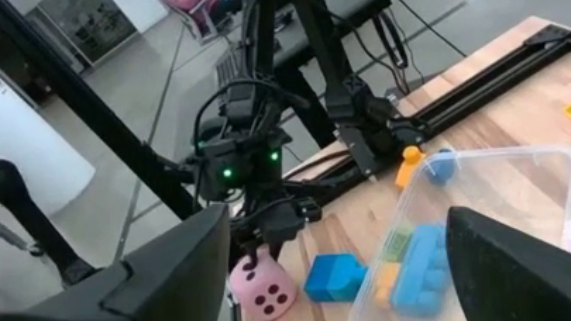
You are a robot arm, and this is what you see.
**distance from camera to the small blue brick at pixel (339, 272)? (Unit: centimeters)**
67.7

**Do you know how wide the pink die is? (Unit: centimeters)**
10.6

